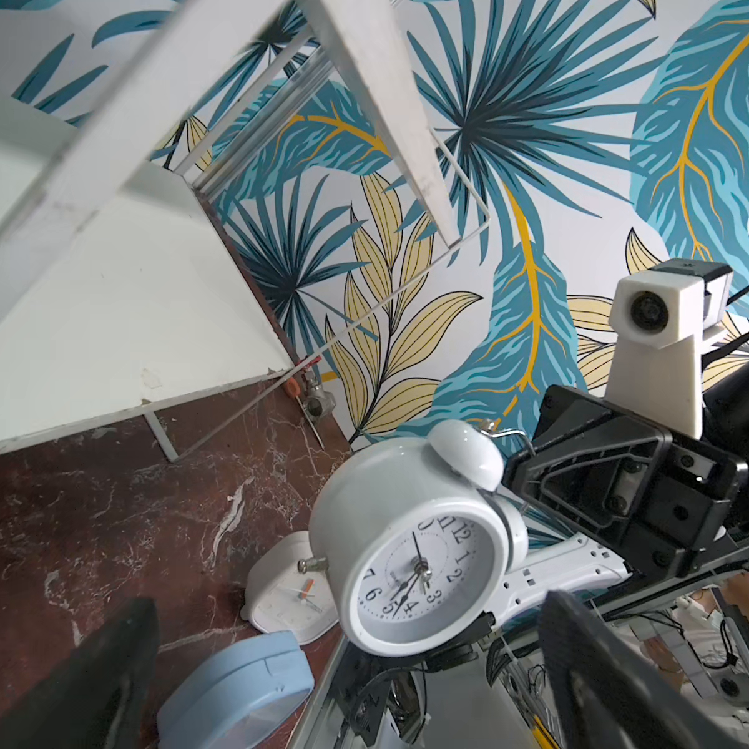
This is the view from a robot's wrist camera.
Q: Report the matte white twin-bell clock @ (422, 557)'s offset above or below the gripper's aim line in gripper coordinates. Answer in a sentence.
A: The up/down move of the end effector in its own frame that lines it up with the matte white twin-bell clock @ (422, 557) is 6.5 cm down.
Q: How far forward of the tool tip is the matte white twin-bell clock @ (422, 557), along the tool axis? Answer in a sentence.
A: The fingertips would come level with the matte white twin-bell clock @ (422, 557) after a forward move of 7.0 cm.
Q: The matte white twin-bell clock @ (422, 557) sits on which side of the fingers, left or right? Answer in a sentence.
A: The matte white twin-bell clock @ (422, 557) lies to the gripper's right.
